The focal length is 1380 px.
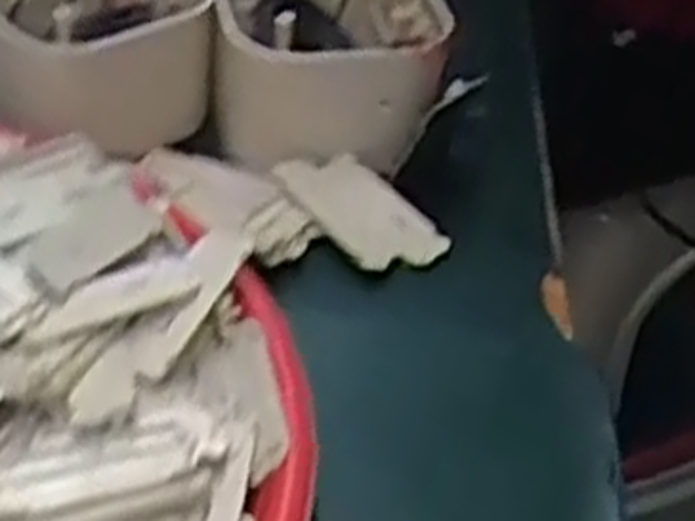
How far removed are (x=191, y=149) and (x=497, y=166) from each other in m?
0.12

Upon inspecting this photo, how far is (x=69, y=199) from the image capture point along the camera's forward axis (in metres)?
0.44

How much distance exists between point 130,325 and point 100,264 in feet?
0.07

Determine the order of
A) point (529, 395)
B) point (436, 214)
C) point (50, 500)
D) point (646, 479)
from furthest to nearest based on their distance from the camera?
1. point (646, 479)
2. point (436, 214)
3. point (529, 395)
4. point (50, 500)

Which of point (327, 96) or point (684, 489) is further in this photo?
point (684, 489)

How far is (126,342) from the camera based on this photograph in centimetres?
42.3

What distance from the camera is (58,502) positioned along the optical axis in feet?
1.23

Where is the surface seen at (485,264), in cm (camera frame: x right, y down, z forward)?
(5.2, 0.1, 52.2)

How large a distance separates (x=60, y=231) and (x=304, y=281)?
103 millimetres

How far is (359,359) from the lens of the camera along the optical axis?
18.58 inches

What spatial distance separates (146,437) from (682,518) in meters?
0.98

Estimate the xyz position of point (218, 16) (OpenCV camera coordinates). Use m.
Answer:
(-0.050, -0.094, 0.530)

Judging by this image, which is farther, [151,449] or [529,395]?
[529,395]

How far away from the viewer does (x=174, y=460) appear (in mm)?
389

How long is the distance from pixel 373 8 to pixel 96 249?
198mm

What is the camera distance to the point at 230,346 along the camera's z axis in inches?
17.07

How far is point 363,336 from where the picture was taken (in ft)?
1.57

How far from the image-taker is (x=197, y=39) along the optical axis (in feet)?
1.76

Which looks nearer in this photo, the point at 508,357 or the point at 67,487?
the point at 67,487

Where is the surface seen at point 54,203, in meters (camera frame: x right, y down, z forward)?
(-0.093, -0.018, 0.434)

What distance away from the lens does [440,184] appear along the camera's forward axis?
532 millimetres

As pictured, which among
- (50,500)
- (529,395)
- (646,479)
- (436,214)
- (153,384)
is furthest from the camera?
(646,479)

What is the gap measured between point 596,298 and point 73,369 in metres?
0.75
